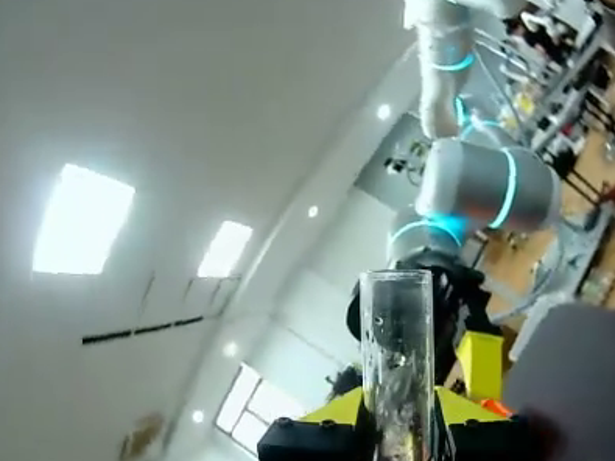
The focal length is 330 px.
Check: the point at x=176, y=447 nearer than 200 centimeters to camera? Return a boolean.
False
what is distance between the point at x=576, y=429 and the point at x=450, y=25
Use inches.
24.4 inches.
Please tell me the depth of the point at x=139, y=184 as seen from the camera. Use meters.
1.956 meters.
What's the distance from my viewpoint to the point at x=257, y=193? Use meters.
3.376 meters.
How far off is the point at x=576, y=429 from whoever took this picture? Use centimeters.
26.2 centimeters.
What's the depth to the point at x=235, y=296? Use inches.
158.9 inches.
